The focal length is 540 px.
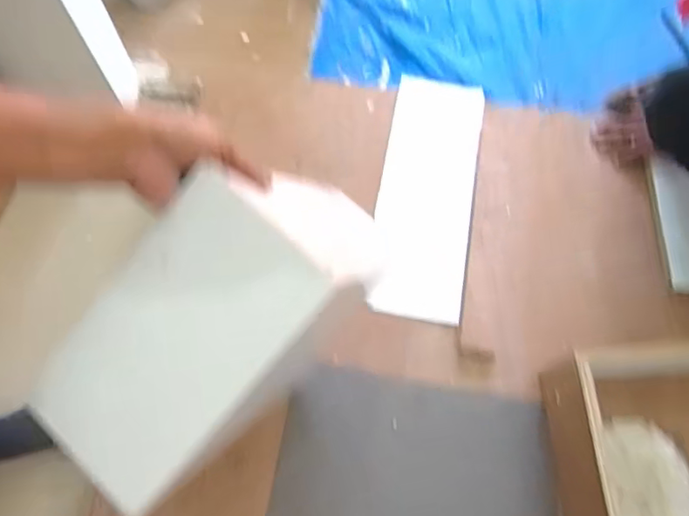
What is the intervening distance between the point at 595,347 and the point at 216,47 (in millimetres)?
1048

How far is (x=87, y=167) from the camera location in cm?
38.2

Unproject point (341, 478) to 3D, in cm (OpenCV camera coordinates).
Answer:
(-0.5, 37.1, 90.9)

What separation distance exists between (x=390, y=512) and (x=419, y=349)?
276mm

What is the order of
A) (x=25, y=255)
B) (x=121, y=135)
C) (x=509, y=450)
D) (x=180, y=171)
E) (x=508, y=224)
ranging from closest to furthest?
(x=121, y=135) < (x=180, y=171) < (x=509, y=450) < (x=508, y=224) < (x=25, y=255)

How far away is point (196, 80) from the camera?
123.3 centimetres

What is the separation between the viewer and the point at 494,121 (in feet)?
3.411

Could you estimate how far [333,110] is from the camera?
3.659 feet

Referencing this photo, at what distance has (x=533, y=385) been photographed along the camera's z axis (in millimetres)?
884

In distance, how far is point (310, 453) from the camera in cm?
91.9

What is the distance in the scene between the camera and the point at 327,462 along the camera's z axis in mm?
919

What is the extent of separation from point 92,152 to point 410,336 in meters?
0.667

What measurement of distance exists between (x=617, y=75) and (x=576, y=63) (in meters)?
0.089

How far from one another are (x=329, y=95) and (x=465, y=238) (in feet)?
1.387

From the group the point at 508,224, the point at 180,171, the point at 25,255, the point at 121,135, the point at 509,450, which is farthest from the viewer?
the point at 25,255

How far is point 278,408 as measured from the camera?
0.920m

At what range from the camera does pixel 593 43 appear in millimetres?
1222

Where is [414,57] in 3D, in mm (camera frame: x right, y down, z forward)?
(161, -460, 1241)

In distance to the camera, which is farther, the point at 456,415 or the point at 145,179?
the point at 456,415

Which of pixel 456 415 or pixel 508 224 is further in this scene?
pixel 508 224

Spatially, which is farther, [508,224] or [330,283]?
[508,224]

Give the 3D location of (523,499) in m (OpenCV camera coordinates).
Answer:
(0.286, 0.387, 0.863)

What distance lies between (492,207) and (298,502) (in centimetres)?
62.5
